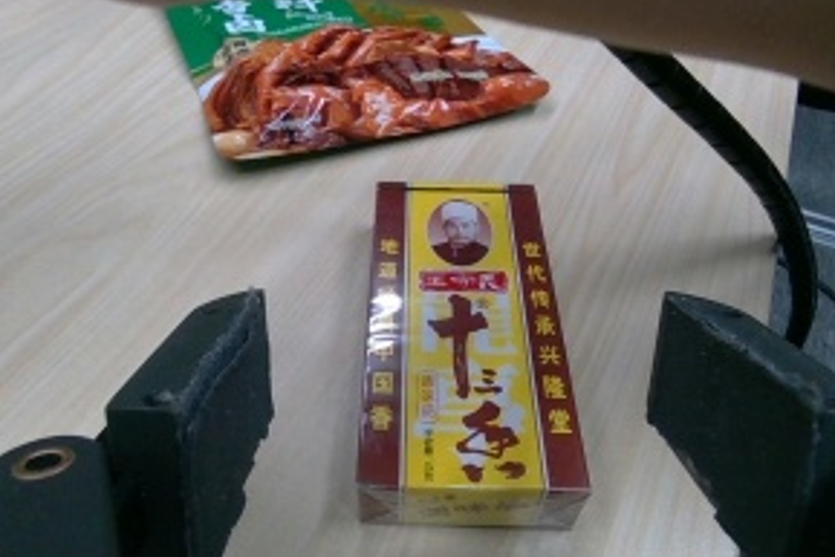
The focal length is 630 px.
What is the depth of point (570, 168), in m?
0.280
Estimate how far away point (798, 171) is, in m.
1.351
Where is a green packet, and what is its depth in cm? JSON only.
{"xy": [325, 70], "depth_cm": 30.6}
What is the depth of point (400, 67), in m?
0.310
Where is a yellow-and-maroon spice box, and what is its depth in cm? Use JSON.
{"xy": [472, 454], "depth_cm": 16.0}
